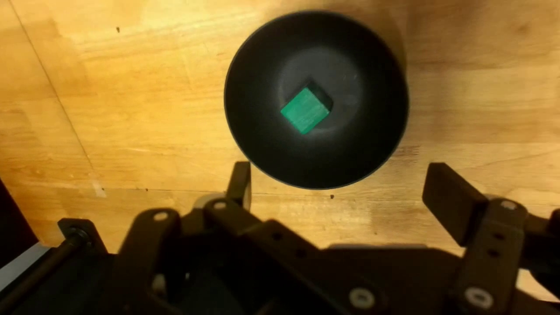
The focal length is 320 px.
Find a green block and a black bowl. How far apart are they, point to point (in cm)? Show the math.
Green block: at (306, 110), depth ~ 34.3 cm
Black bowl: at (367, 144), depth ~ 33.9 cm
Gap in the image plane ~ 7.4 cm
Depth gap = 34.3 - 33.9 = 0.4 cm
Straight-line distance = sqrt(gap in the image plane**2 + depth gap**2) = sqrt(7.4**2 + 0.4**2) = 7.4 cm
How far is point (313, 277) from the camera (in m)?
0.073
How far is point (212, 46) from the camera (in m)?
0.363
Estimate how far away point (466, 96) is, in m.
0.315
